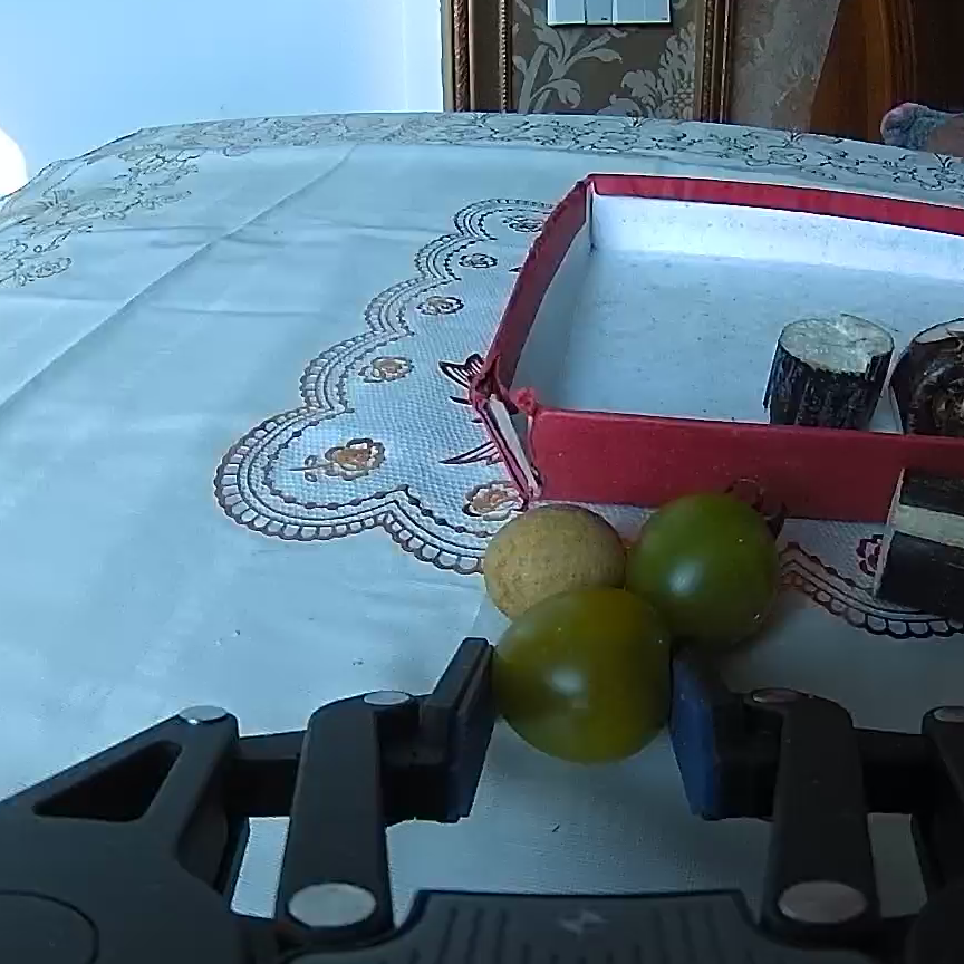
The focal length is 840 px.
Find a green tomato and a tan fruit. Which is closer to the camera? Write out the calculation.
Green tomato: at (578, 675), depth: about 13.5 cm
Tan fruit: at (553, 550), depth: about 17.4 cm
Comparison: 13.5 < 17.4
Closer: green tomato
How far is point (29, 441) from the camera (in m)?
0.239
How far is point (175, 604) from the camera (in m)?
0.185
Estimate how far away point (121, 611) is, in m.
0.181
